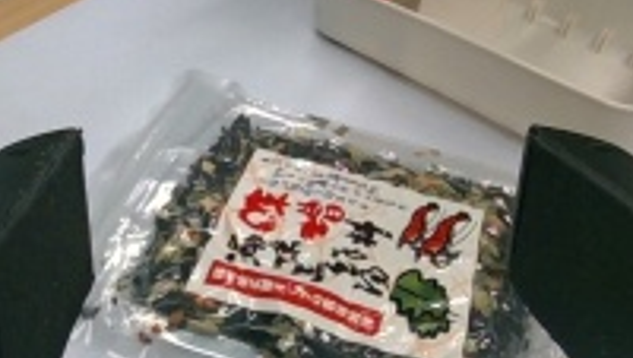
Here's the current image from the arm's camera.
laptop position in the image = Not found
